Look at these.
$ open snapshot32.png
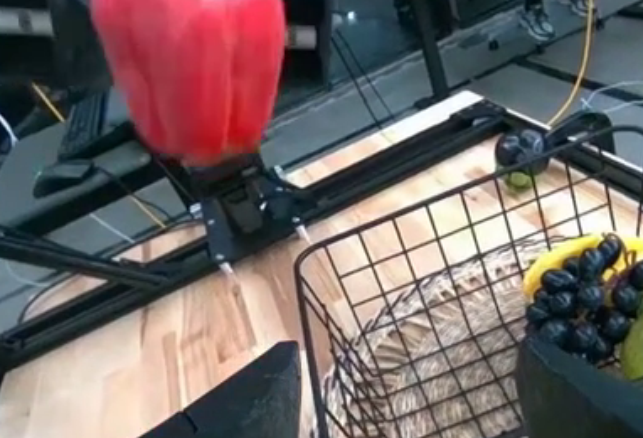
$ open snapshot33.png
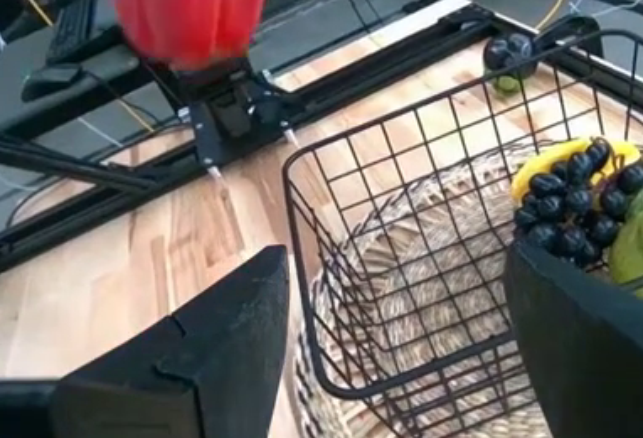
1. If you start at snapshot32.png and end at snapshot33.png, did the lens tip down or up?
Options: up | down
down
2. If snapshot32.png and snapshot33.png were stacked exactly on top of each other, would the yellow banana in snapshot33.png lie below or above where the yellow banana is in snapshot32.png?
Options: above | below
above
